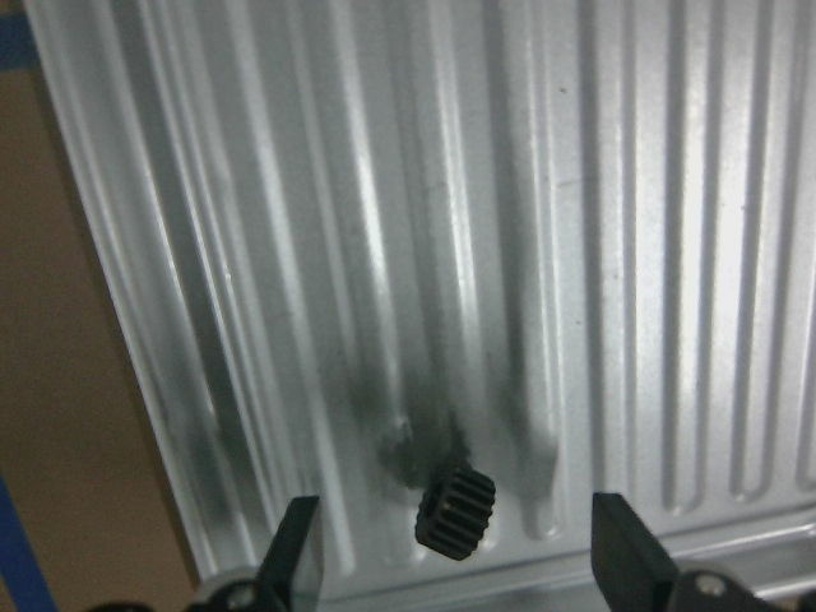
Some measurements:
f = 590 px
> depth of the ribbed metal tray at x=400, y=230
[A] 0.39 m [B] 0.08 m [C] 0.14 m [D] 0.23 m
[C]
> Left or right of the gripper: the ribbed metal tray?
[A] right [B] left
[B]
> fingertips to the small dark toothed bearing gear, full move in tool frame pls
Roughly is fine.
Right 0.00 m / up 0.01 m / back 0.01 m.
